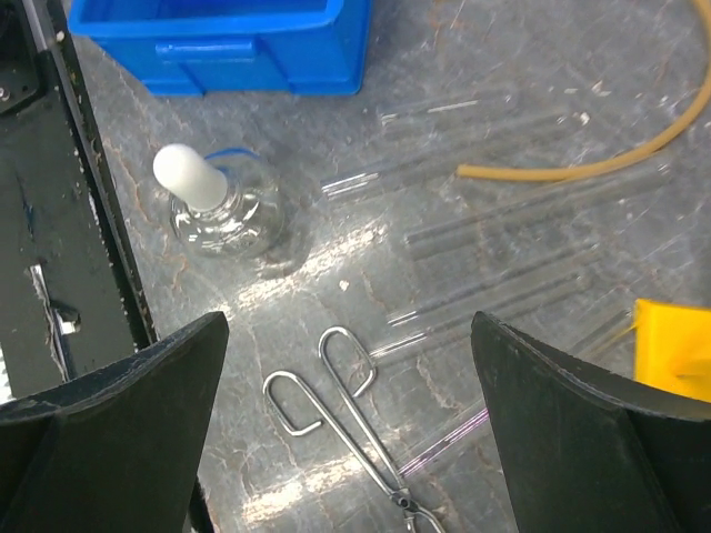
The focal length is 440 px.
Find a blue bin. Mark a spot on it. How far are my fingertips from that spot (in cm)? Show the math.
Where the fingertips would meet: at (347, 328), depth ≈ 14.9 cm
Blue bin: at (186, 47), depth ≈ 28.8 cm
Forward = object depth - fingertip depth = 28.8 - 14.9 = 13.9 cm
Right of the fingertips ≈ -11.0 cm
Down from the fingertips ≈ -16.8 cm
Distance = √(forward² + right² + down²) = √(13.9² + (-11.0)² + (-16.8)²) = 24.4 cm
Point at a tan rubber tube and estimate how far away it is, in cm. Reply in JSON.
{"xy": [468, 171], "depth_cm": 30.7}
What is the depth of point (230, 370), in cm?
31.6
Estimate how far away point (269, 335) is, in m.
0.315
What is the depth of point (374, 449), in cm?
28.5
